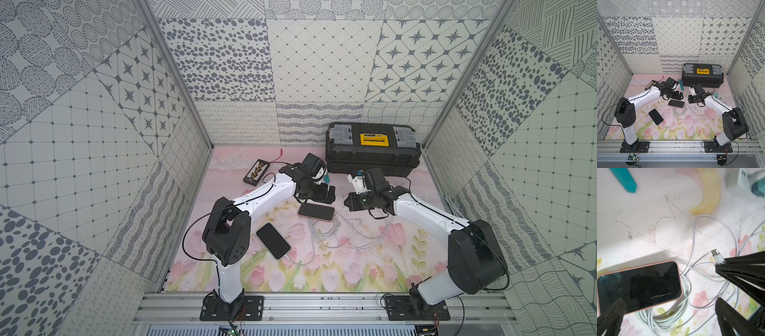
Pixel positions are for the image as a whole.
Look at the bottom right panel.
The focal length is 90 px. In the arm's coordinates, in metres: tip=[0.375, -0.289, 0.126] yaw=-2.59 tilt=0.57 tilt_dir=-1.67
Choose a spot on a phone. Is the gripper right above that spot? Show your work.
Phone: pixel (639, 284)
Where the gripper would land: (652, 276)
Gap right in the image ≈ -0.026 m
Gap up in the image ≈ -0.011 m
Image right, in the arm's axes = (cos(yaw), sin(yaw)) = (cos(-2.59), sin(-2.59)) = (-0.852, -0.524)
Image up, in the arm's axes = (-sin(yaw), cos(yaw)) = (0.524, -0.852)
Move = gap right * image right + gap up * image up = -0.026 * (-0.852, -0.524) + (-0.011) * (0.524, -0.852) = (0.016, 0.023) m
Target = tip + move = (0.375, -0.289) + (0.016, 0.023) = (0.391, -0.266) m
Length of the move = sqrt(0.016^2 + 0.023^2) = 0.028 m
Lined up (within 0.02 m)? 0.028 >= 0.02, so no
